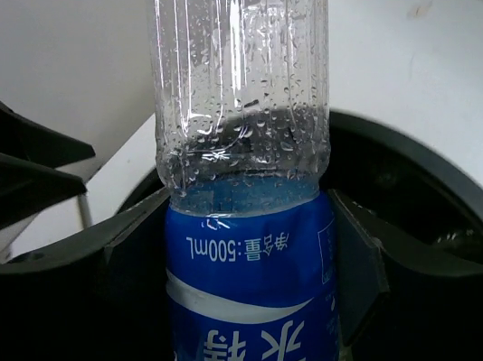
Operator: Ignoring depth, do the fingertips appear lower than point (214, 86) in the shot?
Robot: yes
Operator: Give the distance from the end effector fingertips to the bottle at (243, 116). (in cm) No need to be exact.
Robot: 5
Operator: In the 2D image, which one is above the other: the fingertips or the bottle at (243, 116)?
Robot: the bottle at (243, 116)
